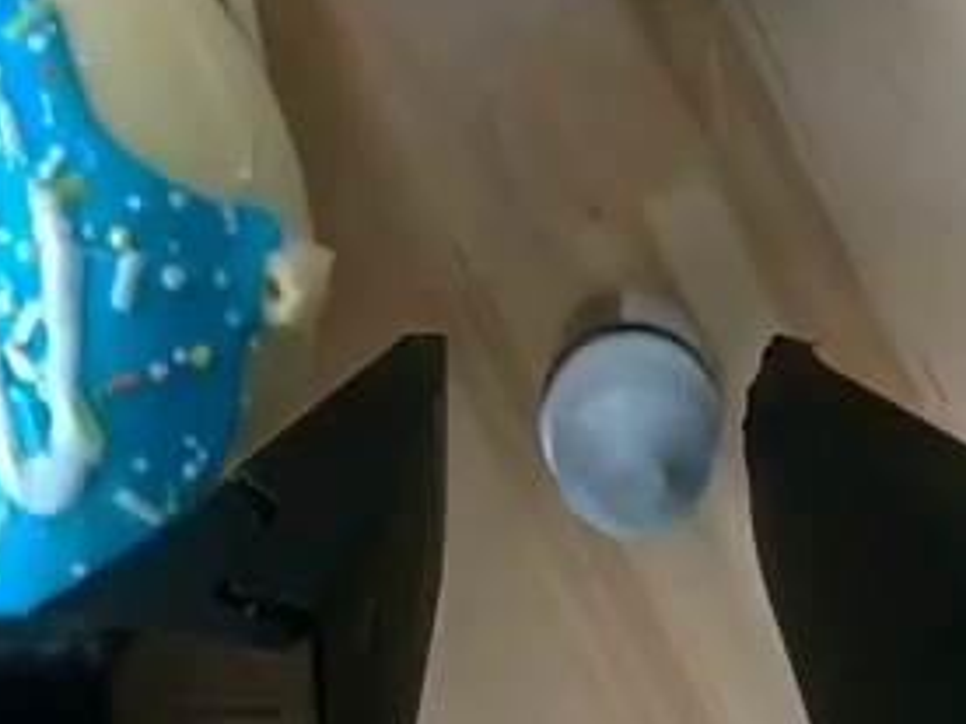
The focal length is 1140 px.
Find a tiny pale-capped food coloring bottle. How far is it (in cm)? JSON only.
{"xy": [628, 424], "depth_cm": 10.2}
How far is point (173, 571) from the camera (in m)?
0.062
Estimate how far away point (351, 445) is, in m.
0.079
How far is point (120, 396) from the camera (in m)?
0.090
